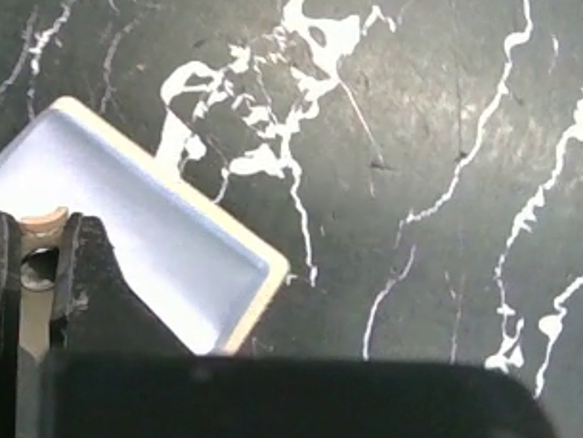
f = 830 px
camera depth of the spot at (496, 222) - 12.2 in
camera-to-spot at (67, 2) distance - 11.7 in
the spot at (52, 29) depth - 11.8 in
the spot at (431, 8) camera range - 11.9 in
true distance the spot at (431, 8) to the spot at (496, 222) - 3.0 in
